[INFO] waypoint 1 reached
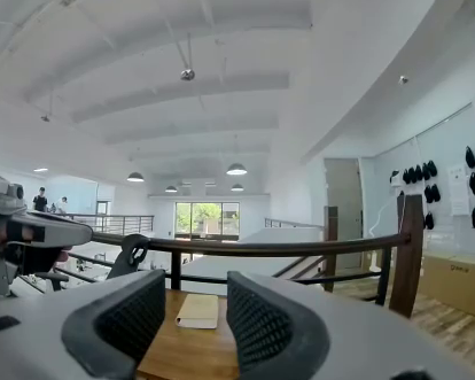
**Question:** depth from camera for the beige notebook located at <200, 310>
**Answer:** ~0.63 m.

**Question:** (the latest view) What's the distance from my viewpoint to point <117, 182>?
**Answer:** ~4.98 m.

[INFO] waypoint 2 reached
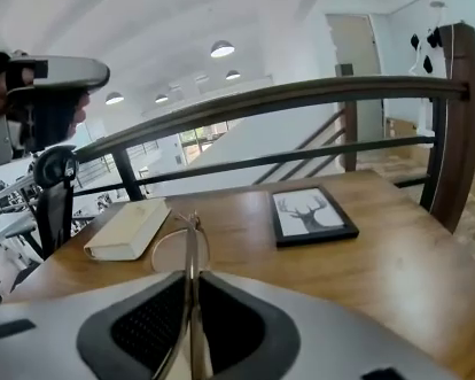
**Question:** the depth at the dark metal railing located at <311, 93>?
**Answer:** ~0.47 m.

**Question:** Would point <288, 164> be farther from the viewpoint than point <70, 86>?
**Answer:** Yes.

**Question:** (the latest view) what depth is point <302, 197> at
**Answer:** ~0.43 m.

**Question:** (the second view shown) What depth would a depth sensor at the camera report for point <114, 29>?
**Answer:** ~2.16 m.

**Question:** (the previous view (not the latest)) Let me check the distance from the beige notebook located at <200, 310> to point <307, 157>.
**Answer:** ~3.00 m.

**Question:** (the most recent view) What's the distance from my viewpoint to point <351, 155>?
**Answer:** ~1.86 m.

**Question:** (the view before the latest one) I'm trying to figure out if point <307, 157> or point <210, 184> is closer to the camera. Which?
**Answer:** Point <307, 157>.

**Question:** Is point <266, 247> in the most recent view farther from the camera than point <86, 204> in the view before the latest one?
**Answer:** No.

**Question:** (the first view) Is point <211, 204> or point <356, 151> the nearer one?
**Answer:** Point <356, 151>.

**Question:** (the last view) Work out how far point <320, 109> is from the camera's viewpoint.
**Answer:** ~1.79 m.

